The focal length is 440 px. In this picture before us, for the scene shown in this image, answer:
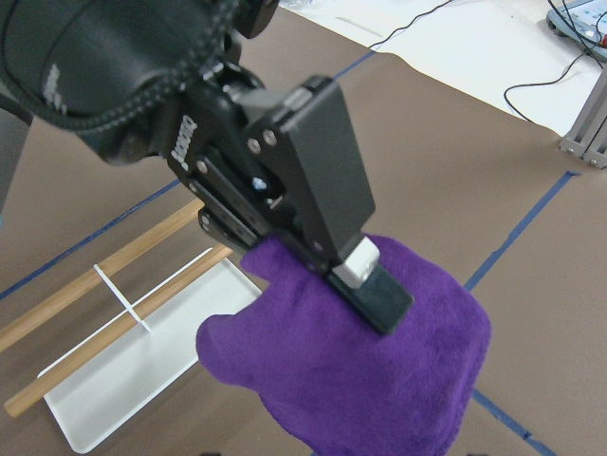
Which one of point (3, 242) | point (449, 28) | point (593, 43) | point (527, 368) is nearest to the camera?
point (527, 368)

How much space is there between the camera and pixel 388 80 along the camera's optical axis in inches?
29.68

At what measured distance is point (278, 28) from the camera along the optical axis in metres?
0.88

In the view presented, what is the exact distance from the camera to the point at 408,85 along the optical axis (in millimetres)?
740

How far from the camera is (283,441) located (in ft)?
1.40

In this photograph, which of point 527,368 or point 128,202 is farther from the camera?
point 128,202

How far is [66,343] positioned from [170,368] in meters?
0.13

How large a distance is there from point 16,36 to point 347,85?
0.66 metres

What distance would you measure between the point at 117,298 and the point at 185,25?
45.8cm

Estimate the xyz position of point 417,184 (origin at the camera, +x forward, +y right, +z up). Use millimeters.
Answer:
(609, 157, 58)

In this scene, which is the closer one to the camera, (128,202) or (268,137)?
(268,137)

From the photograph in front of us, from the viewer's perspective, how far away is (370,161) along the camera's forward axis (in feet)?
2.10

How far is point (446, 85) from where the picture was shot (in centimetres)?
73.4

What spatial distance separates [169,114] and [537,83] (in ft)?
3.02

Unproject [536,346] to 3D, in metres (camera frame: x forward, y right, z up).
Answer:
(0.464, 0.245, -0.127)

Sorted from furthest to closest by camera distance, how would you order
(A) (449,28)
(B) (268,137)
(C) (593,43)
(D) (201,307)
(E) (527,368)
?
(A) (449,28), (C) (593,43), (D) (201,307), (E) (527,368), (B) (268,137)

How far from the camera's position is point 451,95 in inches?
28.27

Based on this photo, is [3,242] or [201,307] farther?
[3,242]

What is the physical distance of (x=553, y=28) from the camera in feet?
3.22

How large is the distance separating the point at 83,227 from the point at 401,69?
1.875 ft

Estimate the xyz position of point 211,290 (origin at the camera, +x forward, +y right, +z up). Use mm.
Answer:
(527, -111, -76)

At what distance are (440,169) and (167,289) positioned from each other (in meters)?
0.41

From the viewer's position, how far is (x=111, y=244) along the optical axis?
580 mm
